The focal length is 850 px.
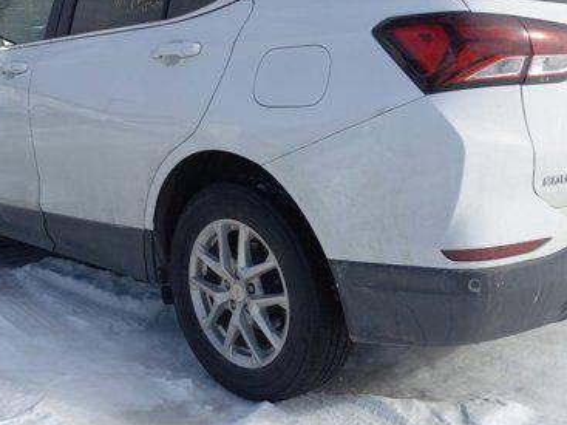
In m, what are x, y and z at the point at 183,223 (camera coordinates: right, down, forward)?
(-0.36, 0.04, 3.09)

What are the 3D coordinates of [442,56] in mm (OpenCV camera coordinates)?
(440, -431, 2350)

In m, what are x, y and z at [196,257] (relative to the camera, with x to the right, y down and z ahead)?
(-0.31, 0.16, 3.10)

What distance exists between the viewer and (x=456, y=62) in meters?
2.34

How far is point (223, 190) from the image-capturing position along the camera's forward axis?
2.91 meters

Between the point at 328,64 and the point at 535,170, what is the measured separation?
678 millimetres

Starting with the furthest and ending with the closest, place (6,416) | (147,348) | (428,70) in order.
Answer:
1. (147,348)
2. (6,416)
3. (428,70)

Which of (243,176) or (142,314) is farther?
(142,314)

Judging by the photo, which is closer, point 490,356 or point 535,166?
point 535,166

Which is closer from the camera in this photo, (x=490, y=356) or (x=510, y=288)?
(x=510, y=288)

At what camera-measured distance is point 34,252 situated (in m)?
5.14

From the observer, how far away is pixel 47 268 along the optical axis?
4656 mm

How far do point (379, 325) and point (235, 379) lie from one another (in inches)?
26.1

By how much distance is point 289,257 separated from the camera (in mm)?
2722

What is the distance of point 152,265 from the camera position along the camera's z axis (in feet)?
10.9

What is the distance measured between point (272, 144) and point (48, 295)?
1971 mm

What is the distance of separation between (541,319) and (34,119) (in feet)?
7.68

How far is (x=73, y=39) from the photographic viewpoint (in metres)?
3.63

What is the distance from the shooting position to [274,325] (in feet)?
9.66

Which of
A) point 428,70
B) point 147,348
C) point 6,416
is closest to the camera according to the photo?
point 428,70

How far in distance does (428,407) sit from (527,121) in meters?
1.07

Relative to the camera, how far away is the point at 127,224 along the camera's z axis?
3.36 meters

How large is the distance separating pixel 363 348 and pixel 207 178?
0.99 m
